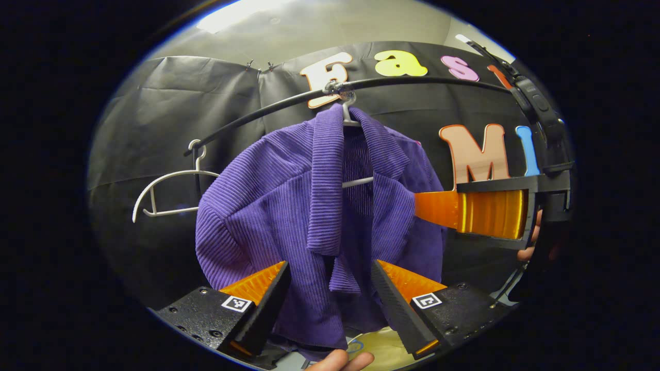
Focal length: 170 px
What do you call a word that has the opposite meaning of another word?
An antonym
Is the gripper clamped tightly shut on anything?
No, its two lower jaws are spread apart and not clamped shut on anything.
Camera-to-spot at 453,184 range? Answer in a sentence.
It's 16.9 inches away.
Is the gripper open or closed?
It is open.
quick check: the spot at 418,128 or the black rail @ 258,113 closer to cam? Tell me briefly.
The black rail @ 258,113, I think.
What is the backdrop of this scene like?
Black cloth with colorful letters
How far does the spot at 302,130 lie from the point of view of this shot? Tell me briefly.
Somewhere near 6.6 inches.
